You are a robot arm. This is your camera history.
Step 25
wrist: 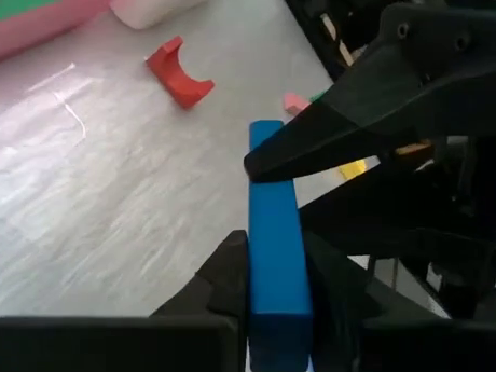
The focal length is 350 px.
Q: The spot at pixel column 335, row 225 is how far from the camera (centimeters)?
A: 15 cm
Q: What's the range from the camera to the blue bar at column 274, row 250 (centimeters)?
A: 9 cm
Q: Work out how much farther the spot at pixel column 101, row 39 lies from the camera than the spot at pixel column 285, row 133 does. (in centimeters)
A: 18 cm
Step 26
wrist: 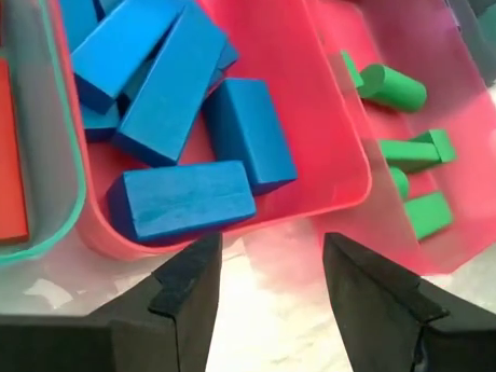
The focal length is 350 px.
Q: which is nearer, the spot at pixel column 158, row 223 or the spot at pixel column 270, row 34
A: the spot at pixel column 158, row 223
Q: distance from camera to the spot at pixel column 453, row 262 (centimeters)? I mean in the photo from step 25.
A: 14 cm
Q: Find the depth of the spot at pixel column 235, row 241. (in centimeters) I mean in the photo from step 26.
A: 20 cm
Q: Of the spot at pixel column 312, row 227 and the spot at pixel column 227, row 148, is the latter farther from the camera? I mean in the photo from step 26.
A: no
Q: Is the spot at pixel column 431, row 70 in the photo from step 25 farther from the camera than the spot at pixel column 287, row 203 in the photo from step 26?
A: no
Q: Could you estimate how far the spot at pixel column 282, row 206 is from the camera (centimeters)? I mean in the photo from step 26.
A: 21 cm
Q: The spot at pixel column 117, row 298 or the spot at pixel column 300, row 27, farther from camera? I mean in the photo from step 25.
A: the spot at pixel column 300, row 27
